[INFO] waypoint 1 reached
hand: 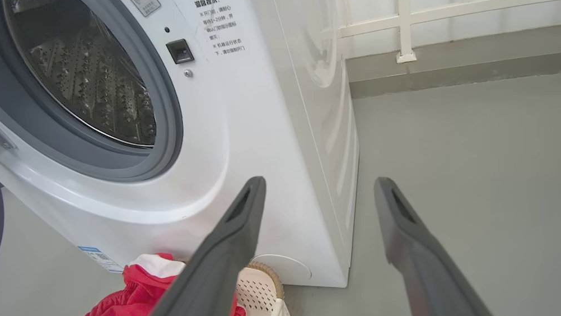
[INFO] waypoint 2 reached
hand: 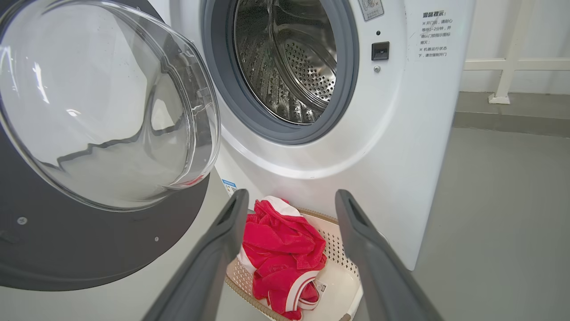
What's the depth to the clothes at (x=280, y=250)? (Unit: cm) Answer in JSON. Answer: {"value_cm": 45.7}
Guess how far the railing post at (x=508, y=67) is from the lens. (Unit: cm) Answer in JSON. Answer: {"value_cm": 82.9}
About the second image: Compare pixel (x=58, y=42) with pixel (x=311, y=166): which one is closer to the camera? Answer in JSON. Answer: {"value": "pixel (x=58, y=42)"}
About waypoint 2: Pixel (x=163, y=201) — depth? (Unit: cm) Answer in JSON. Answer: {"value_cm": 34.4}
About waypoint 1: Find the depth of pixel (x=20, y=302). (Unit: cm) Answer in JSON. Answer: {"value_cm": 77.8}
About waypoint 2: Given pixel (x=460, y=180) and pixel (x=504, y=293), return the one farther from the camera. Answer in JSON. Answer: {"value": "pixel (x=460, y=180)"}
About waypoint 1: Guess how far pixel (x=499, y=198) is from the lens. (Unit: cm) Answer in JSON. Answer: {"value_cm": 53.2}
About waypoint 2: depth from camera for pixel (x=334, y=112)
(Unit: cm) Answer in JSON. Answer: {"value_cm": 37.6}
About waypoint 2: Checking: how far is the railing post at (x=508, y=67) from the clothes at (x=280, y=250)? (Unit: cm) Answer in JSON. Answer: {"value_cm": 112.5}
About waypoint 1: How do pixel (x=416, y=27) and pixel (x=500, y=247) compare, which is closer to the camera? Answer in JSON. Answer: {"value": "pixel (x=500, y=247)"}
